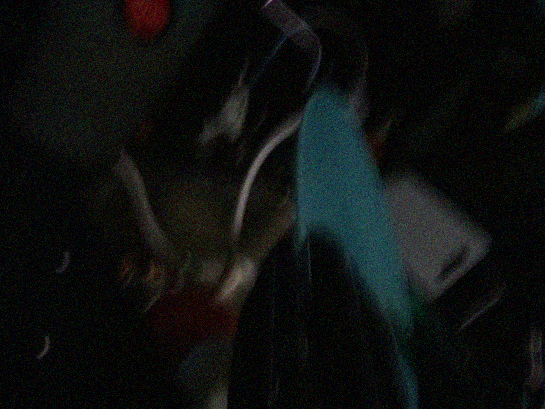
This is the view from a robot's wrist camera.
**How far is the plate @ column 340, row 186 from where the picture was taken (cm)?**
It's 21.5 cm away.

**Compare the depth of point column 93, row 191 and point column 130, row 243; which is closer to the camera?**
Closer: point column 93, row 191

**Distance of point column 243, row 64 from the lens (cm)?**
About 58.1 cm.

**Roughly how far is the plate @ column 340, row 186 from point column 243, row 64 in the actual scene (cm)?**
It's about 43.8 cm.

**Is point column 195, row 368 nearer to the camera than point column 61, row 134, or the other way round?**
It's point column 61, row 134.

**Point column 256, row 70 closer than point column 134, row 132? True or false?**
false

